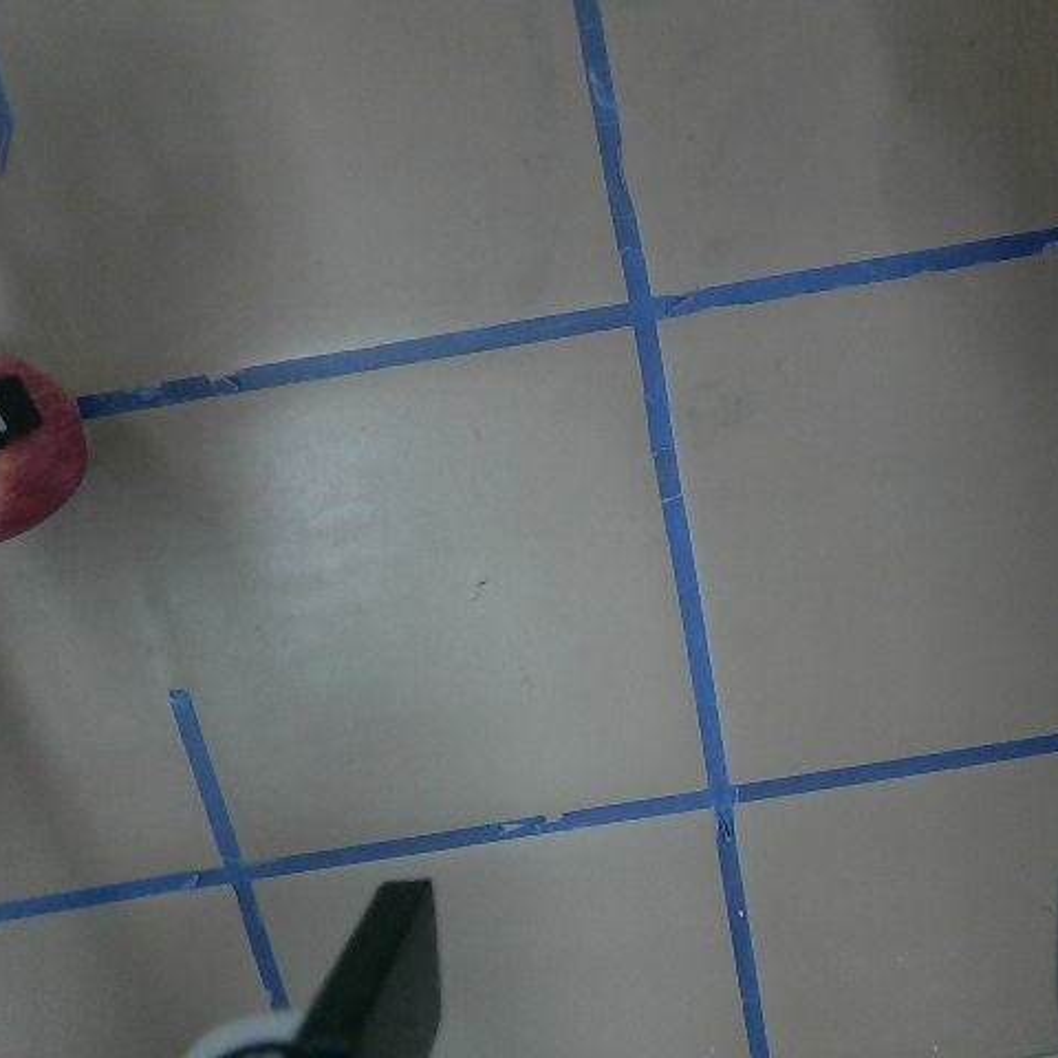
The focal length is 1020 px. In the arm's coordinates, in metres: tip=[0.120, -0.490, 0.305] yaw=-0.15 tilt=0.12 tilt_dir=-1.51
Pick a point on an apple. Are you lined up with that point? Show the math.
Apple: pixel (23, 450)
Where the gripper would land: (679, 510)
Offset right in the image ≈ -0.244 m
Offset up in the image ≈ 0.044 m
Image right, in the arm's axes = (cos(yaw), sin(yaw)) = (cos(-0.15), sin(-0.15)) = (0.989, -0.149)
Image up, in the arm's axes = (-sin(yaw), cos(yaw)) = (0.149, 0.989)
Move = offset right × image right + offset up × image up = -0.244 × (0.989, -0.149) + 0.044 × (0.149, 0.989) = (-0.235, 0.080) m
Goal = tip + move = (0.120, -0.490) + (-0.235, 0.080) = (-0.115, -0.410) m
Length of the move = √((-0.235)² + 0.080²) = 0.248 m
Lined up (within 0.02 m)? 0.248 ≥ 0.02, so no
